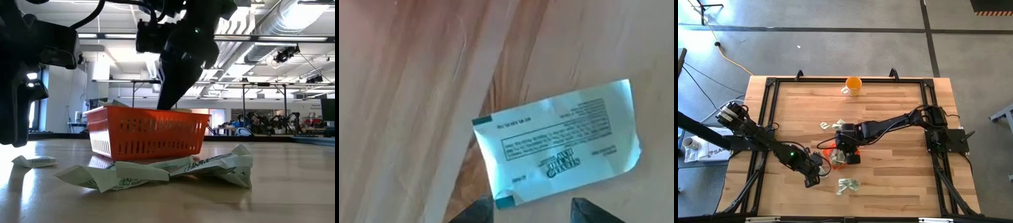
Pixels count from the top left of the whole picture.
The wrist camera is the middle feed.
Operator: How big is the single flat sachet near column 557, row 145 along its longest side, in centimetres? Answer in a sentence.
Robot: The true length of the single flat sachet near column 557, row 145, not its pixel size, is 6.0 cm.
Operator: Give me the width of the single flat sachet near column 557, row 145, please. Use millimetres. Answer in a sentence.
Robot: In reality, the single flat sachet near column 557, row 145 is 35 mm wide.
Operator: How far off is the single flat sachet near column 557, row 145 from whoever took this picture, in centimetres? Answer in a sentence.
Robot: In this image, the depth of the single flat sachet near column 557, row 145 is roughly 12.2 cm.
